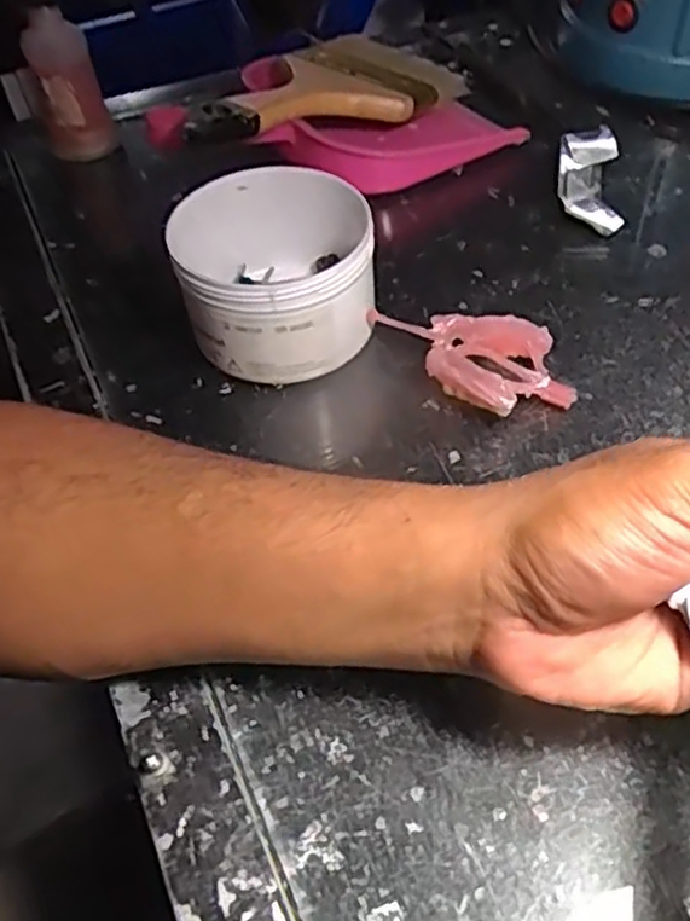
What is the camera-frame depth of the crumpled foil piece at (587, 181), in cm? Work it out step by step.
Edges: (599, 126), (606, 237)
True size parallel to the image plane ≈ 6.4 cm
Size in pixels = √((606 - 599)² + (237 - 126)²) = 111 px
Focal length ≈ 810 px
Distance from the camera = focal length · true size / size in pixels = 810 · 6.4 / 111 = 46.7 cm
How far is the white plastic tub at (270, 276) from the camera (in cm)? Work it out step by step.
Edges: (271, 165), (271, 385)
True size parallel to the image plane ≈ 10.5 cm
Size in pixels = 385 - 165 = 220 px
Distance from the camera = focal length · true size / size in pixels = 810 · 10.5 / 220 = 38.7 cm
